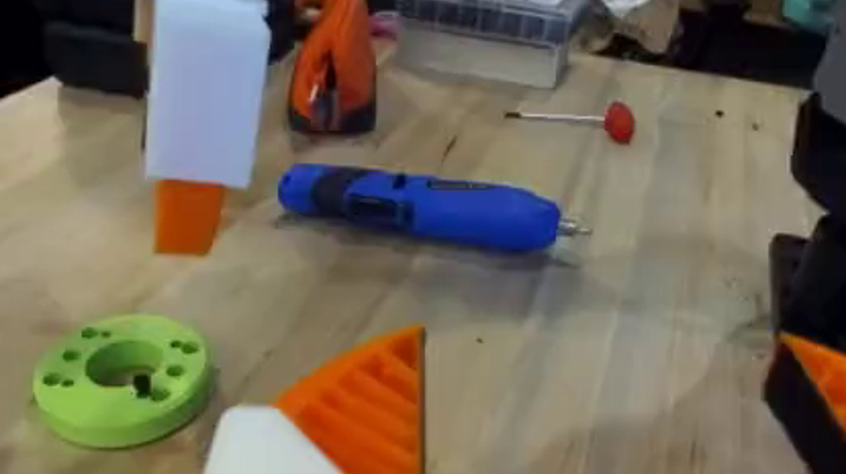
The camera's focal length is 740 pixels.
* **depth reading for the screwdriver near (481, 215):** 51.2 cm.
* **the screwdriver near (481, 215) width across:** 4.2 cm.
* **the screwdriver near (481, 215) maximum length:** 23.7 cm.
